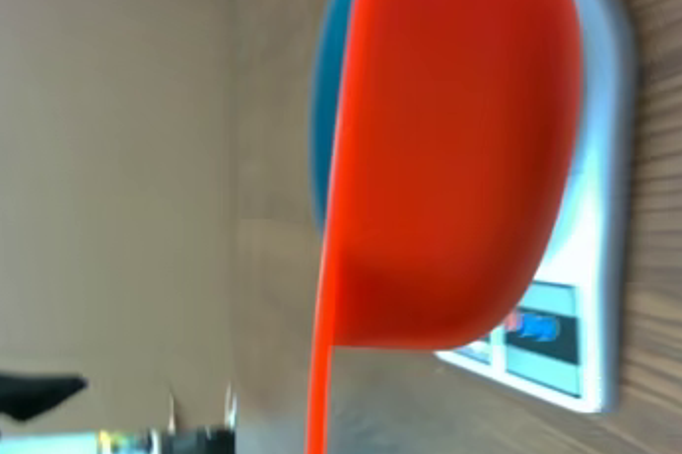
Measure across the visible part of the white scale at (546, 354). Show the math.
True size ~ 17.1 cm
Edge pixels: (522, 389), (634, 52)
Size in the image = sqrt((634 - 522)**2 + (389 - 52)**2) = 355 px
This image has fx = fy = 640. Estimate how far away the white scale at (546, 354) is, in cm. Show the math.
Distance = focal length * true size / size in the image = 640 * 17.1 / 355 = 30.8 cm
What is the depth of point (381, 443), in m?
0.562
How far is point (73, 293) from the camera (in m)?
1.027
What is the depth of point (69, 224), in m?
1.005
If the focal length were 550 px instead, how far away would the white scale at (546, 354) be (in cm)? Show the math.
Distance = focal length * true size / size in the image = 550 * 17.1 / 355 = 26.5 cm
